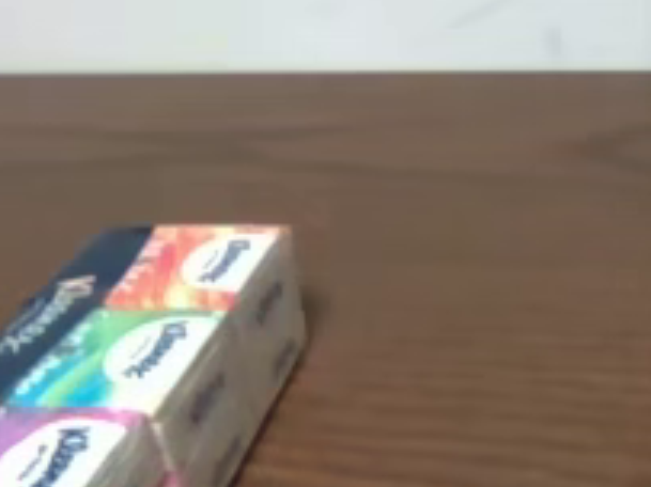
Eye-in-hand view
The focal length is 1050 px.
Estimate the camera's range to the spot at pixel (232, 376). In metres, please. 0.357 m
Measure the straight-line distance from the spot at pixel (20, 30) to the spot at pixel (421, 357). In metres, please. 0.414 m
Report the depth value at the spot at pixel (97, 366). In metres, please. 0.334 m
